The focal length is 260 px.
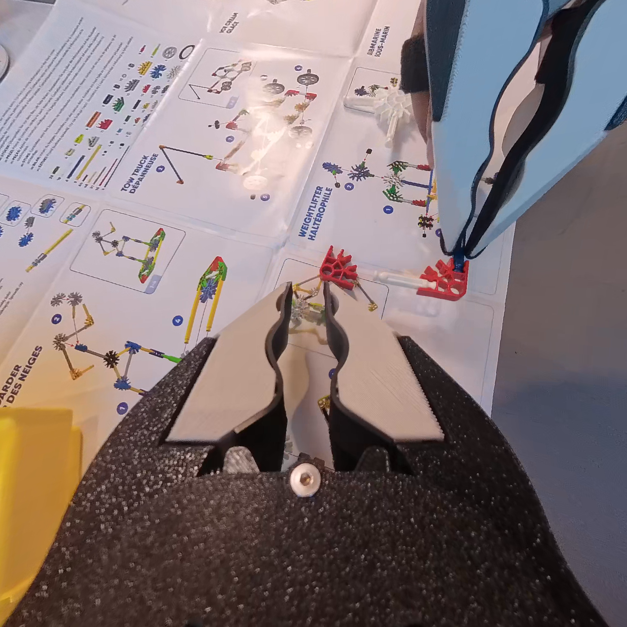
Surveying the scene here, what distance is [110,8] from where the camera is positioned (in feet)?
0.834

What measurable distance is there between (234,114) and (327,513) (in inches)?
10.71

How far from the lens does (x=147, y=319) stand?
0.170m

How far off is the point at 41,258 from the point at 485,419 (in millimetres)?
273

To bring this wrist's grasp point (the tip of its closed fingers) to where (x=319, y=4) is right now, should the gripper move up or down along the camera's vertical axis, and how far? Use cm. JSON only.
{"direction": "up", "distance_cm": 27.9}

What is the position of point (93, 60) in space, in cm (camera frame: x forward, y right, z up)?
(24.4, -20.4, 23.5)

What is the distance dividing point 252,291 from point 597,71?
6.89 inches

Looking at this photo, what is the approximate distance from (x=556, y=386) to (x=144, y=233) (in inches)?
10.88

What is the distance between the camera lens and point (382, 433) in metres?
0.065

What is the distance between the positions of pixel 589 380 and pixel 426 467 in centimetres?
15.3

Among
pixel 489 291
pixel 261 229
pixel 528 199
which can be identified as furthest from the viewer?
pixel 261 229

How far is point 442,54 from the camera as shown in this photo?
9.8 cm

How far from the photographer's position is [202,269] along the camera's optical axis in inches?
7.02

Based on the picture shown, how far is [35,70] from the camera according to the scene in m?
0.242

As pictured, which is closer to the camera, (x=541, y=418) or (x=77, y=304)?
(x=541, y=418)

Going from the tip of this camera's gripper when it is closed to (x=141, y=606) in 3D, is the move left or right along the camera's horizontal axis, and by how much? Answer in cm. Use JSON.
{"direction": "left", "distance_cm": 2.5}

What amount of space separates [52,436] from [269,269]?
5.34 inches

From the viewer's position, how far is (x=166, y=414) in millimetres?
69

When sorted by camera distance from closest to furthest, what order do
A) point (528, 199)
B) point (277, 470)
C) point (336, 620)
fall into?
point (336, 620)
point (528, 199)
point (277, 470)

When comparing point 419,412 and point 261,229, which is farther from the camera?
point 261,229

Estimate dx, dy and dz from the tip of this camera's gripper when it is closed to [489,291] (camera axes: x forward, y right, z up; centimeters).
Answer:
(1.0, 10.9, -0.1)

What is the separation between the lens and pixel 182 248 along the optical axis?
0.184m

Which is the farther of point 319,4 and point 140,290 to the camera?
point 319,4

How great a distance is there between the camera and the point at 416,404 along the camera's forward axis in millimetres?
72

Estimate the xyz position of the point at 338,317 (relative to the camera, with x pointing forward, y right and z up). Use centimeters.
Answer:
(10.7, 1.0, -0.2)

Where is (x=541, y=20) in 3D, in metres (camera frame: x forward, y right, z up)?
(0.088, 0.077, 0.098)

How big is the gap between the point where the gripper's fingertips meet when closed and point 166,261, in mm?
107
